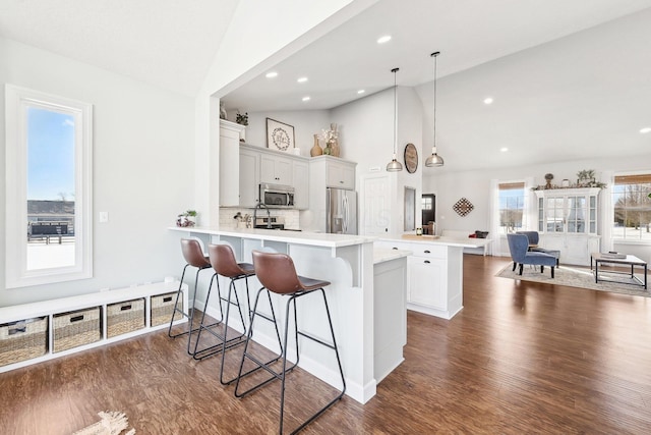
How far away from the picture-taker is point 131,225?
10.4 ft

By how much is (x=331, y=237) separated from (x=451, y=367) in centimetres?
154

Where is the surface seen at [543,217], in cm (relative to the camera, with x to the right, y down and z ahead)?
(579, 0, 761)

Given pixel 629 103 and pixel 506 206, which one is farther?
pixel 506 206

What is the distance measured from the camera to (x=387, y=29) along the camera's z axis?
3271mm

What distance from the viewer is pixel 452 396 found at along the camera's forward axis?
6.35 feet

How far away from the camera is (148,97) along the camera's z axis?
10.8 feet

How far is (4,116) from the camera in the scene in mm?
2445

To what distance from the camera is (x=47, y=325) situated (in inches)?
95.1

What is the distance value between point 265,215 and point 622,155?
8.38m

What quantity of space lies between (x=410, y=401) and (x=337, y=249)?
1.16 m

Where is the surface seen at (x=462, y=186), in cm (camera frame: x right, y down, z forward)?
(441, -98, 924)

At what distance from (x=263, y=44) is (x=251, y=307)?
2.47 meters

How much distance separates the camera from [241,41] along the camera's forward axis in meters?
2.91

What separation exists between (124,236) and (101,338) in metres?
1.03

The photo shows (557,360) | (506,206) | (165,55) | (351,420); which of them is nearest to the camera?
(351,420)

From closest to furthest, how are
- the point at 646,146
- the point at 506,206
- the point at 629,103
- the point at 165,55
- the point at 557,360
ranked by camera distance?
the point at 557,360
the point at 165,55
the point at 629,103
the point at 646,146
the point at 506,206

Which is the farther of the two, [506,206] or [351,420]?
[506,206]

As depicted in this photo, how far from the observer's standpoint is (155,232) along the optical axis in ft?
11.0

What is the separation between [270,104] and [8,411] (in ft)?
14.9

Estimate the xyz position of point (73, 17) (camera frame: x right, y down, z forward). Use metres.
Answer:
(-2.21, -1.75, 2.51)

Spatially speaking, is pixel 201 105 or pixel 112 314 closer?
pixel 112 314

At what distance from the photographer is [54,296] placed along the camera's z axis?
273 centimetres
